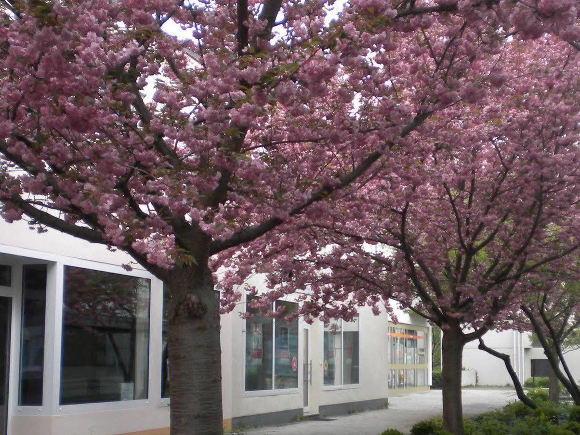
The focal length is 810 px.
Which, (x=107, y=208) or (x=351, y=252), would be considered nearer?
(x=107, y=208)

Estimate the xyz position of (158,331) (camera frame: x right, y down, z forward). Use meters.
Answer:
(-2.35, 2.05, 14.57)

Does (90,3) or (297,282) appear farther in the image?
(297,282)

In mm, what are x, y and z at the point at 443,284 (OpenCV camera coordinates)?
(2811, 1225, 14617)

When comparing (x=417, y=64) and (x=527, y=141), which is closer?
(x=417, y=64)

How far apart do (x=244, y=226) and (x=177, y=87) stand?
1.41 meters

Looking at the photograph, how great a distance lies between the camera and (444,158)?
11.0 metres

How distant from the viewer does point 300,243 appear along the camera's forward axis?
11756 mm

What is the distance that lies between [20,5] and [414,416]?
62.3 feet

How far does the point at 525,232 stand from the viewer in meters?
12.2

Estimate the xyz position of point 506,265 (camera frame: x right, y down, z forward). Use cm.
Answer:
(341, 75, 1255)

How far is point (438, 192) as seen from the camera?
12.8 m

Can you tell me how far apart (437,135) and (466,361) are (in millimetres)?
45816

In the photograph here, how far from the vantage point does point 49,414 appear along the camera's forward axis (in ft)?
39.3

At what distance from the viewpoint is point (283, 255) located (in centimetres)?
1251

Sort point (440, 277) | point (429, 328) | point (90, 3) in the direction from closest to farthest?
point (90, 3)
point (440, 277)
point (429, 328)

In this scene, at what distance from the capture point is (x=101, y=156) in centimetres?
614

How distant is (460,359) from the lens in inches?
533

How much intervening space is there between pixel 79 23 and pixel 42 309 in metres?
7.71

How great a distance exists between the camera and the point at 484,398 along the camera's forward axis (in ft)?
110

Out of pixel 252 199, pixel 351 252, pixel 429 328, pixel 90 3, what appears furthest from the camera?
pixel 429 328

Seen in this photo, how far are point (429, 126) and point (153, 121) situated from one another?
10.5ft

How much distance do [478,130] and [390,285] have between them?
3518 millimetres
